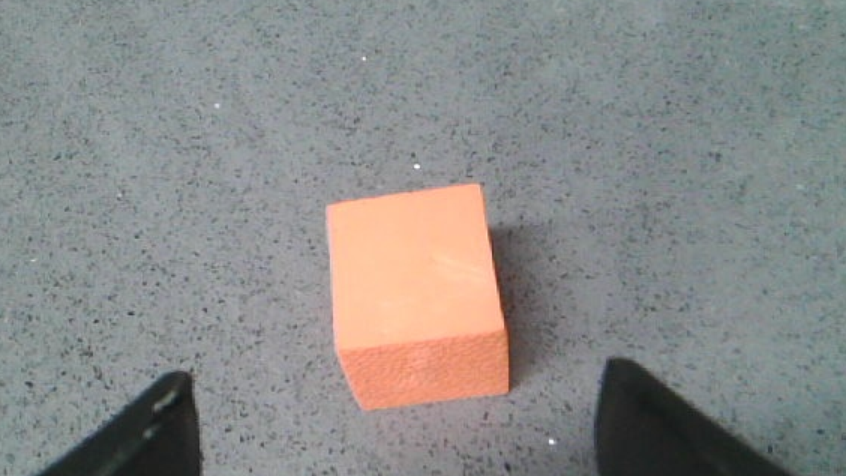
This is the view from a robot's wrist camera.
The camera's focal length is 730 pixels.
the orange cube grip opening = 0.056 metres.
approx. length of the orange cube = 0.082 metres.
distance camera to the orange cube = 0.246 metres.
